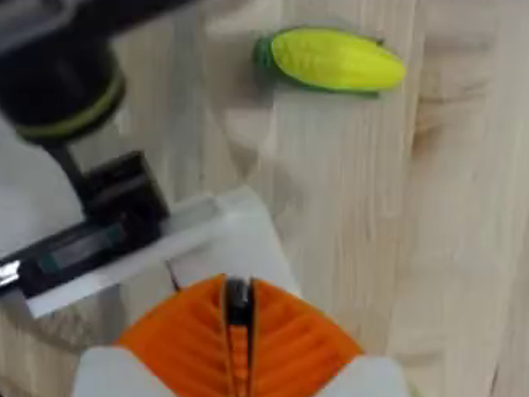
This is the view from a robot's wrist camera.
the vegetable at (332, 61) distance from lens: 13 in.
the vegetable at (332, 61) size along longest axis: 3 in.
